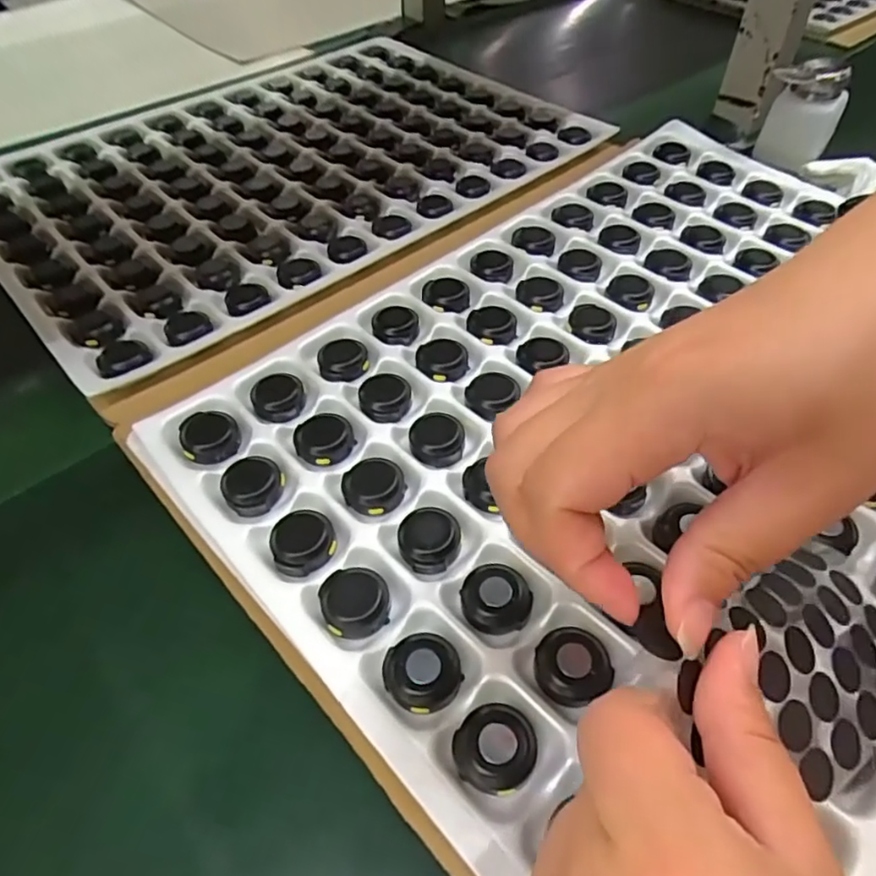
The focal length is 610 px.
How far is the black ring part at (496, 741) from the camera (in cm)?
23.1
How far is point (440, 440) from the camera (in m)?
0.32
